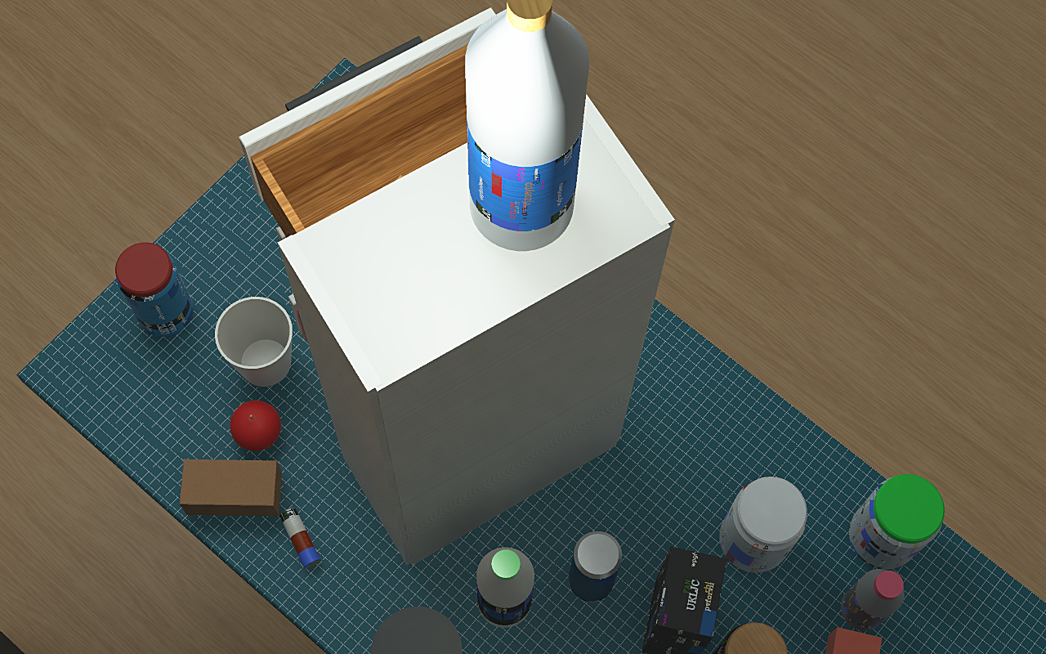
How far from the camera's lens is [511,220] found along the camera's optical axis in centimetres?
127.5

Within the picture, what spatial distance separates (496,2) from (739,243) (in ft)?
2.088

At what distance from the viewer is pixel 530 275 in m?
1.322

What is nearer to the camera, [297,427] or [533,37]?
[533,37]

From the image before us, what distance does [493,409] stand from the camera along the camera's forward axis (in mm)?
1508

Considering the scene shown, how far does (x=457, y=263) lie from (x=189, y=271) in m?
0.767

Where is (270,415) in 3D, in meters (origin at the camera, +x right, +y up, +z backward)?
(-0.298, -0.104, -1.881)

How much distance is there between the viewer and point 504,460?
1694mm

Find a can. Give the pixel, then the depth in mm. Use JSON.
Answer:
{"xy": [594, 566], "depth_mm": 1737}

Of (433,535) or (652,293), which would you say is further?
(433,535)

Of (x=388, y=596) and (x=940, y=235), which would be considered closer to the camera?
(x=388, y=596)

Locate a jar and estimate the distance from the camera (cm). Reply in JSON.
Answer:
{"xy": [154, 289], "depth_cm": 184.0}

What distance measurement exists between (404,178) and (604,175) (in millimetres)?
169

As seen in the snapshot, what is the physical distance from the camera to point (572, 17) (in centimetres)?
289.9

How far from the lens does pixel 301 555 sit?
6.081 feet

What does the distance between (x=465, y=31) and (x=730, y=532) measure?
27.20 inches

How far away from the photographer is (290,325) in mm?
1866

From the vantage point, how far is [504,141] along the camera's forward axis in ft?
3.788

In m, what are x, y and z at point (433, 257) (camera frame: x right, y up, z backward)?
(-0.074, 0.057, -1.326)
